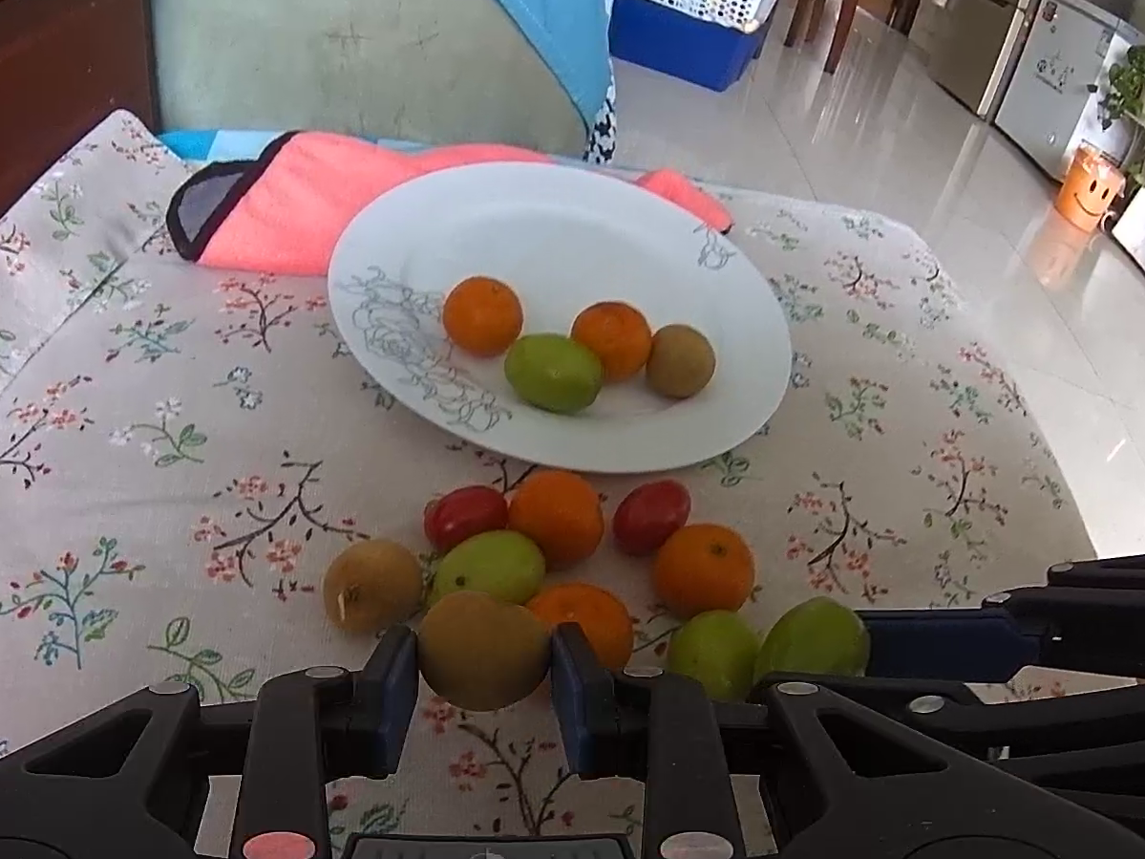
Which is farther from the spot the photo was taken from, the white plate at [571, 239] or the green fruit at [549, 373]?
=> white plate
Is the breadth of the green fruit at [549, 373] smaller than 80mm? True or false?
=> true
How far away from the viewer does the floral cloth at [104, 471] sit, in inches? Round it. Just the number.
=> 9
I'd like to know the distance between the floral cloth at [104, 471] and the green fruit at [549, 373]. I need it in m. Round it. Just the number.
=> 0.16
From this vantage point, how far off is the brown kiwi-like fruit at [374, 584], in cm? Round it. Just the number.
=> 19
